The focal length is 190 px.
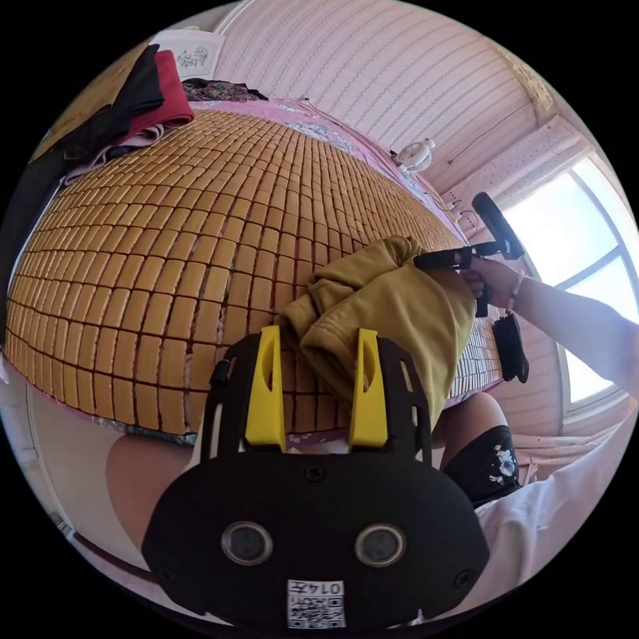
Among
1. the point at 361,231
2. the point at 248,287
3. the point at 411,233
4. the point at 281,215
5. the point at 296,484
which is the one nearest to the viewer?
the point at 296,484

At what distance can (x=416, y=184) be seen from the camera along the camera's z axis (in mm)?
907

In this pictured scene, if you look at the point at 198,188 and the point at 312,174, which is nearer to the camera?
the point at 198,188

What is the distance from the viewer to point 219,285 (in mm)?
163

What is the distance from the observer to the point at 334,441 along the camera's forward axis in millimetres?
170

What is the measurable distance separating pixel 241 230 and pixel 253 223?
0.070 ft

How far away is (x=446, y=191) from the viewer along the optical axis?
1.490 metres

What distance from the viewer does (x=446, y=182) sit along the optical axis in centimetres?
140.2

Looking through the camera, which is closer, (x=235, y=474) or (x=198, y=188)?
(x=235, y=474)

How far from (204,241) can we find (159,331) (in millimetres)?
107

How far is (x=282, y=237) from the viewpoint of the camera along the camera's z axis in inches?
8.77

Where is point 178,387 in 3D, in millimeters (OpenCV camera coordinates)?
(-114, 48, 119)

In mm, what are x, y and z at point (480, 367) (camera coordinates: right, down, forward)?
(465, 120, 421)

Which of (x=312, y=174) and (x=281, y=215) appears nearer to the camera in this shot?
(x=281, y=215)

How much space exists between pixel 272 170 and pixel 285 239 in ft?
0.615

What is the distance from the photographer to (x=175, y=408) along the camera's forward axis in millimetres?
114

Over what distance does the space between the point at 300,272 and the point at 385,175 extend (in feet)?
2.478

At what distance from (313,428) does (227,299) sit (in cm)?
14.8

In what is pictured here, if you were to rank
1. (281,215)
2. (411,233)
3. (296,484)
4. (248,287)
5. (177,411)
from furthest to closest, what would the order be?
(411,233) > (281,215) > (248,287) > (177,411) > (296,484)

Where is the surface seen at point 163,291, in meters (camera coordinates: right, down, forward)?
(-0.144, -0.032, 0.133)

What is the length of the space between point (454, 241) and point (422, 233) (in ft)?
1.527

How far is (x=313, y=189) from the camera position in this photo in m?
0.305

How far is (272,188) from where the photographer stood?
0.250 meters
